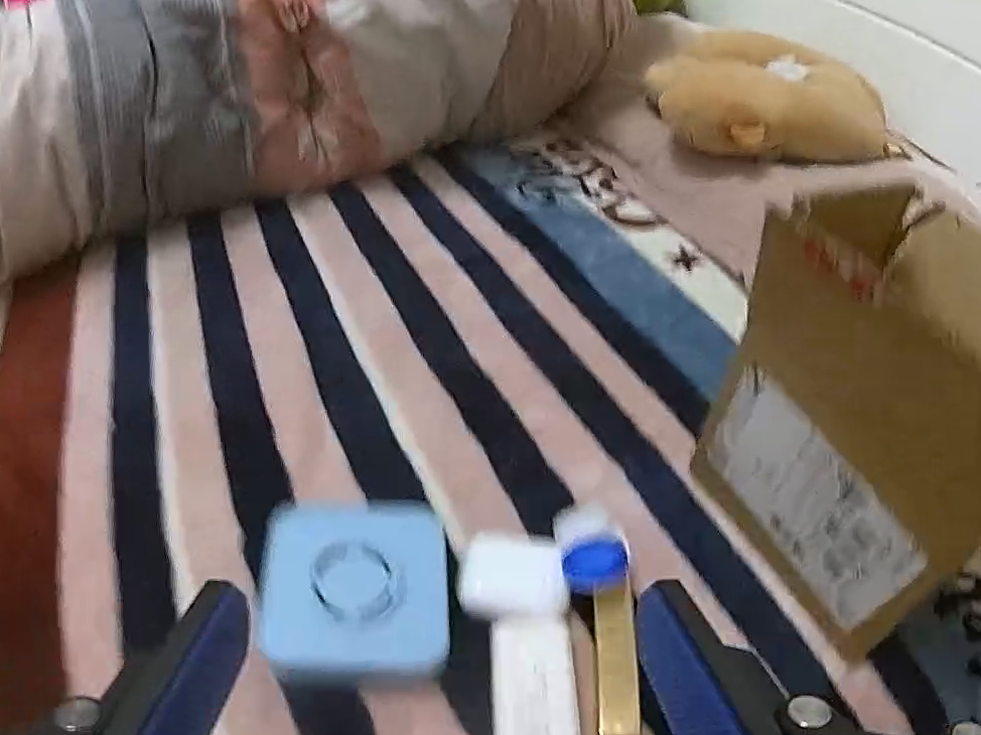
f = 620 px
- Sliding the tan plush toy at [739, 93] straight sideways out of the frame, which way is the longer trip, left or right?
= left
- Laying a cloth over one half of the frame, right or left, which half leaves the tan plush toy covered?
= right
